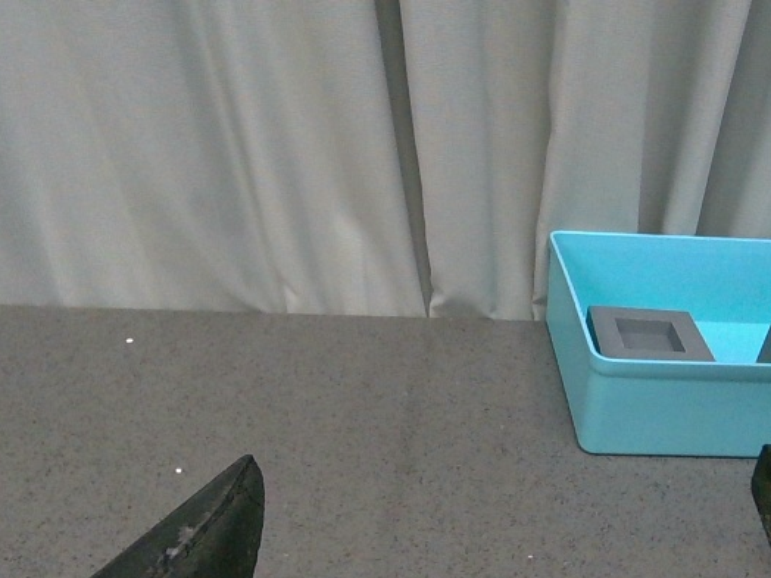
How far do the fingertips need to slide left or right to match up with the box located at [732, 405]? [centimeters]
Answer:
right by 21.2 centimeters
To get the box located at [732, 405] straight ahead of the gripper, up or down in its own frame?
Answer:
down
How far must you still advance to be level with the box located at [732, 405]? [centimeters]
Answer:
29.5 centimeters
